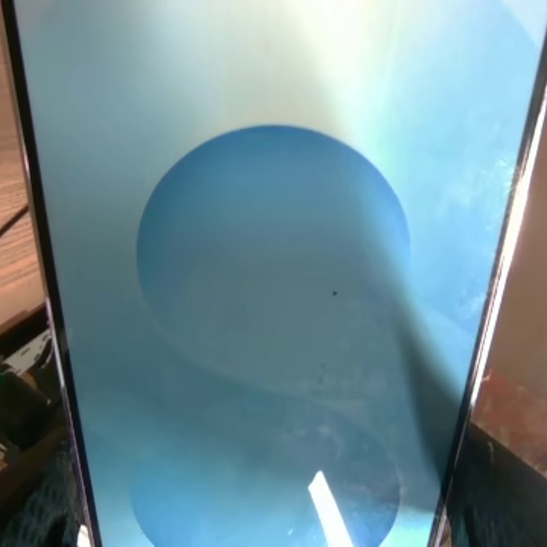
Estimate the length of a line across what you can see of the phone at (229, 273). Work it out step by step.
Actual span ≈ 7.3 cm
Opposite edges: (44, 273), (503, 273)
Apparent span = 503 - 44 = 459 px
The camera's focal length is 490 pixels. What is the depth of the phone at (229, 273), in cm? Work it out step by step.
Distance from the camera = focal length * actual span / apparent span = 490 * 7.3 / 459 = 7.8 cm
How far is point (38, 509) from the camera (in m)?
0.072
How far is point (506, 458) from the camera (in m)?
0.075
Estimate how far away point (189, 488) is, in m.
0.095
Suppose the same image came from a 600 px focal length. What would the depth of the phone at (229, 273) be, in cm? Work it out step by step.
Distance from the camera = focal length * actual span / apparent span = 600 * 7.3 / 459 = 9.5 cm
